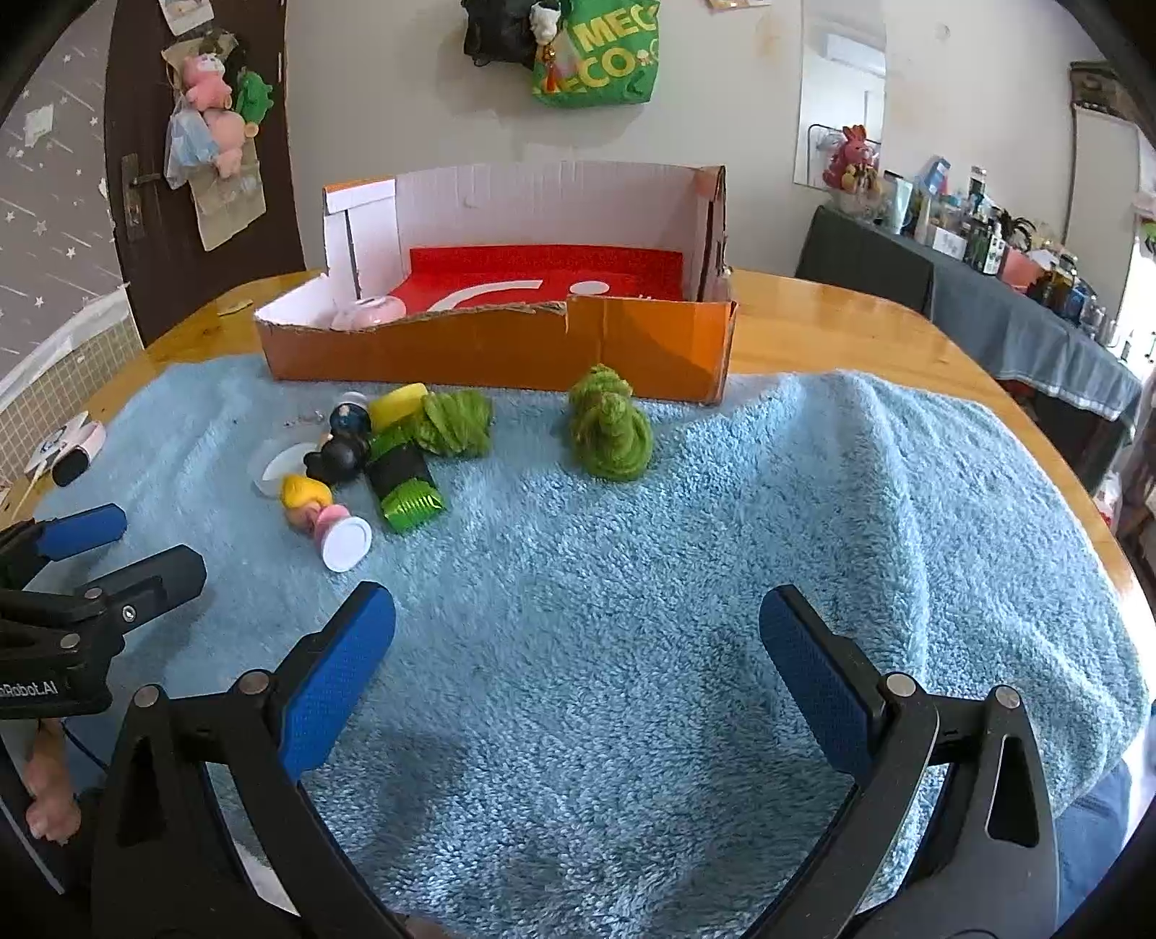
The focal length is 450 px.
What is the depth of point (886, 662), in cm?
9.7
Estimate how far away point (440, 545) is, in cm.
14.3
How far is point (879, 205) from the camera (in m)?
0.85
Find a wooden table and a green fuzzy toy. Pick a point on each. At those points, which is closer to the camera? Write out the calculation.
Wooden table: at (853, 325), depth ≈ 32.6 cm
Green fuzzy toy: at (609, 427), depth ≈ 15.1 cm
Compare the depths: 15.1 < 32.6
Answer: green fuzzy toy
